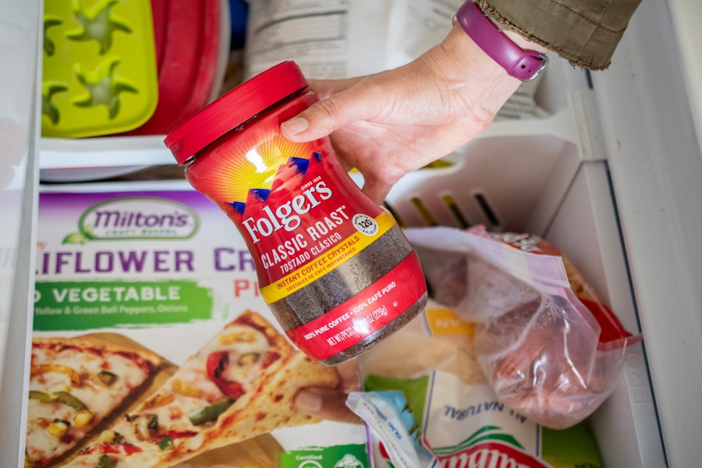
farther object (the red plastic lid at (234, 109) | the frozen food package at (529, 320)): frozen food package
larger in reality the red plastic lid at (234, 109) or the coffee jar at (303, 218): coffee jar
